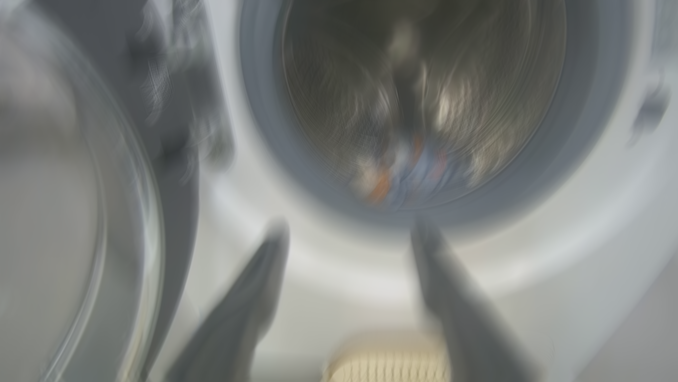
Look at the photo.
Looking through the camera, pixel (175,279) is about 0.273 m away.
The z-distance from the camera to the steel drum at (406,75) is 0.545 m.
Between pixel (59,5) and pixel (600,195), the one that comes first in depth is pixel (59,5).
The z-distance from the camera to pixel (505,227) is 0.323 m.
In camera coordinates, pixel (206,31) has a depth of 0.245 m.
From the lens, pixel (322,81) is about 0.530 m away.
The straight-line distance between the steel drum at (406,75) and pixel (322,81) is 0.155 m.
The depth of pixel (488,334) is 0.061 m.
